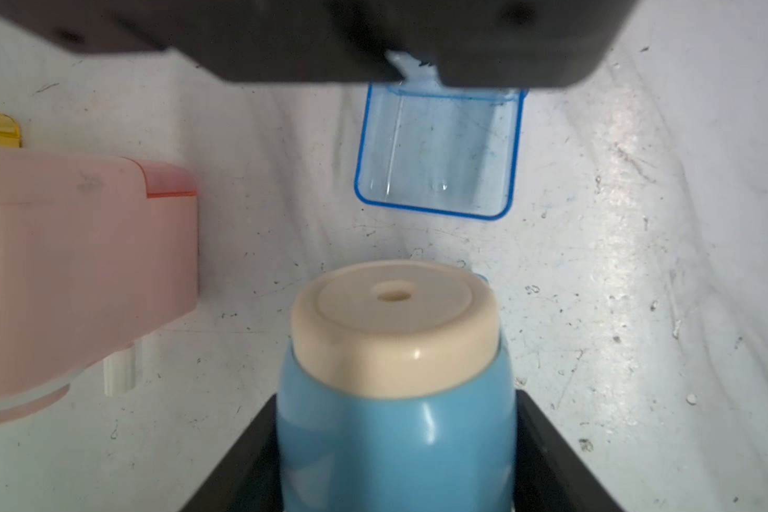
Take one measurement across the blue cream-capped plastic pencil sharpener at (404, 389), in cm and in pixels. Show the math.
Real span ≈ 4.7 cm
Endpoints: (278, 389), (514, 389)
Span in pixels = 514 - 278 = 236 px
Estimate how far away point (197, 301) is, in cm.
16.1
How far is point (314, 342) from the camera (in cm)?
6.6
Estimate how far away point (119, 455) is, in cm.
17.2
